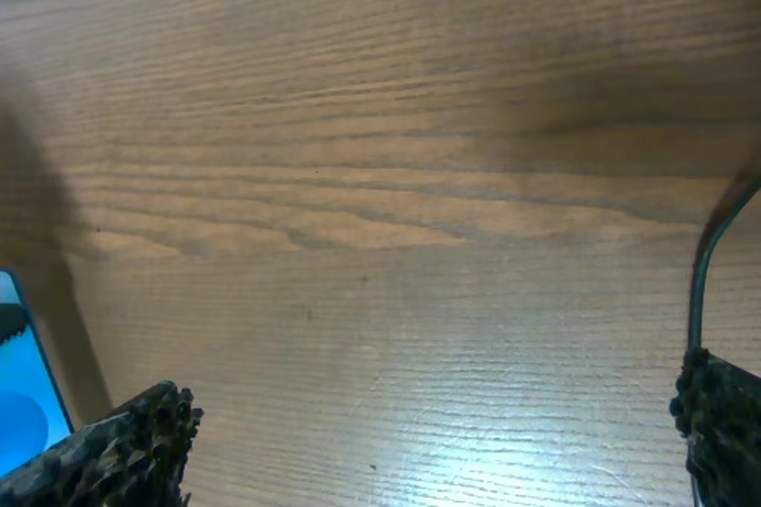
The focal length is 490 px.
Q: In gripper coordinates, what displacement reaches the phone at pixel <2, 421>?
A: Go 232mm to the left, 140mm down and 132mm forward.
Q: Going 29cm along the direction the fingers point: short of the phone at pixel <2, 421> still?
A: no
